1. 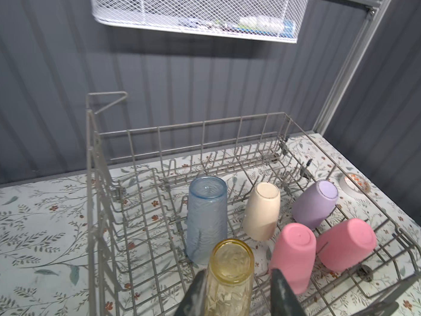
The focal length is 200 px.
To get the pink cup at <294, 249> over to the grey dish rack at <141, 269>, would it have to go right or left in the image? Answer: Left.
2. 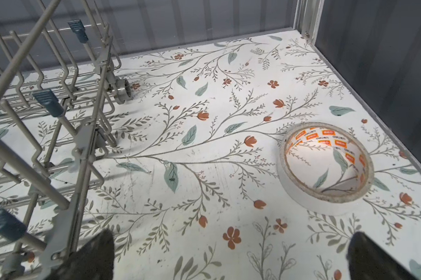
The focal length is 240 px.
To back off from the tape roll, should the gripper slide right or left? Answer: Left.
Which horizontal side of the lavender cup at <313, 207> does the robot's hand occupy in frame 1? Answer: Left.
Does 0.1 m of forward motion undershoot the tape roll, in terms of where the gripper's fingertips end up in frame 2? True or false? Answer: True.
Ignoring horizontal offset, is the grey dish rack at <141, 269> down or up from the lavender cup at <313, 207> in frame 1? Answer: Down.
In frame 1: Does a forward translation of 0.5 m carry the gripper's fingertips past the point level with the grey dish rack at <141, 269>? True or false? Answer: True.
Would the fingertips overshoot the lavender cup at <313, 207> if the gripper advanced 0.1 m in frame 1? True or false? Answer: False.
